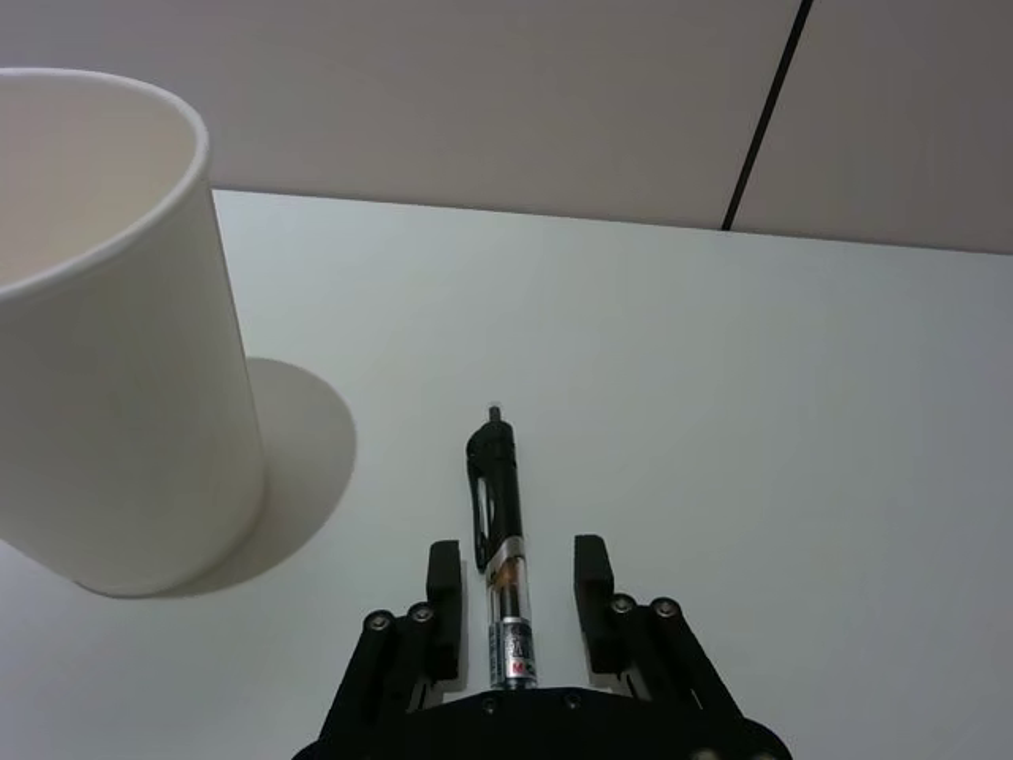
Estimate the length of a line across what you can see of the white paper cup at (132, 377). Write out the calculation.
Physical size ≈ 14.2 cm
Edges: (132, 79), (132, 594)
Size in the image = 594 − 79 = 515 px
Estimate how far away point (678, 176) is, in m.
0.310
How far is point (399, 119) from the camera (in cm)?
29.9
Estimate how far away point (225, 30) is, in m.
0.273
